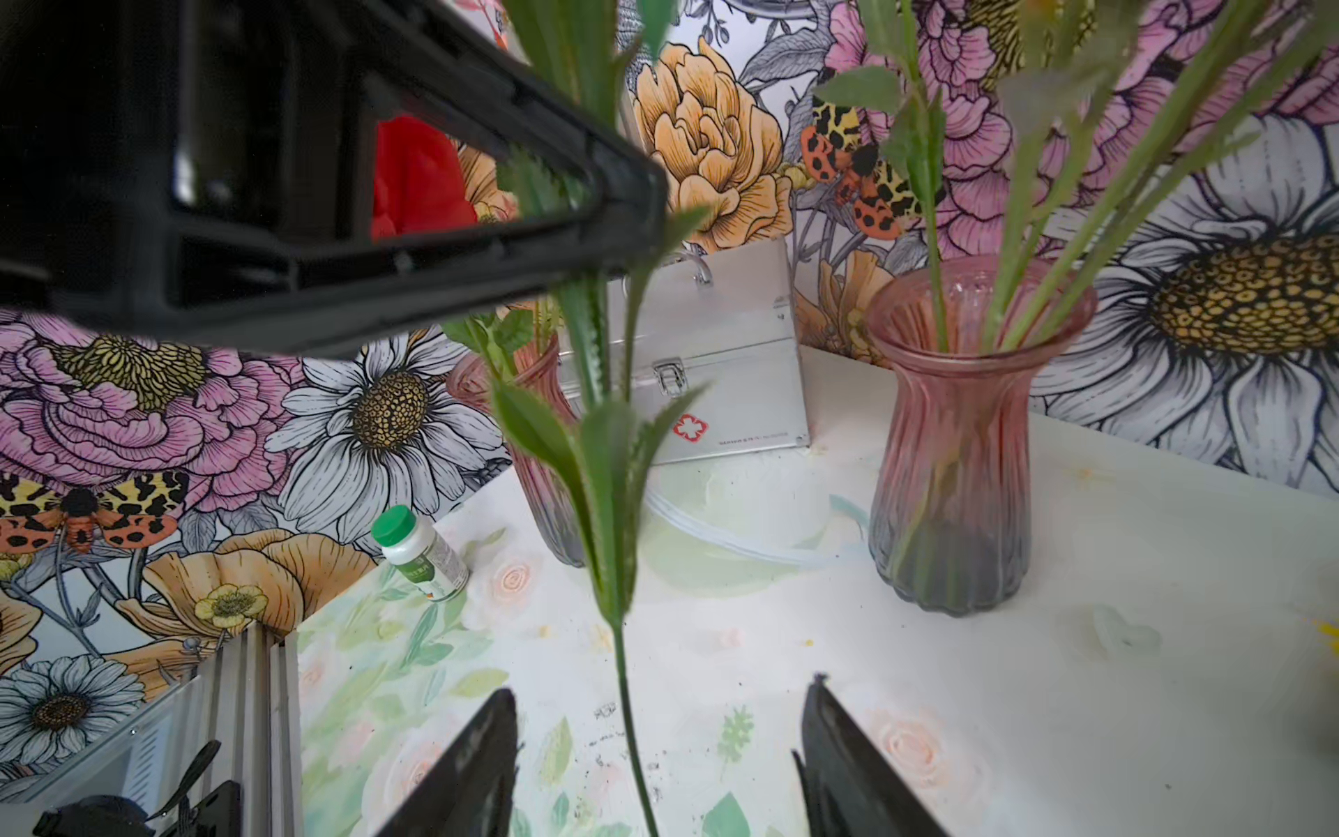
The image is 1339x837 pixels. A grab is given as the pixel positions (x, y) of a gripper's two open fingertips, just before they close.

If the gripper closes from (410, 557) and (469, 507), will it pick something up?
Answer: No

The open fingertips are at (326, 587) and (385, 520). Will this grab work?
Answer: No

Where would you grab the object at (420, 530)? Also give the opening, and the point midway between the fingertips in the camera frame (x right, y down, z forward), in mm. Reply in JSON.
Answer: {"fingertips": [[379, 569], [437, 515]], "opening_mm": 70, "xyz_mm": [-253, 99, 480]}

